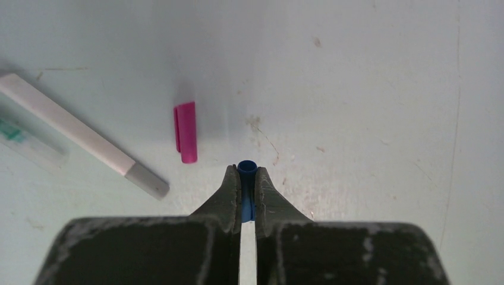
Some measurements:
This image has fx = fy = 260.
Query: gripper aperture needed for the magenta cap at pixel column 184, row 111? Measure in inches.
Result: 0.5 in
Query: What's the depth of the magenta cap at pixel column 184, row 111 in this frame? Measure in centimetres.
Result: 16.5 cm
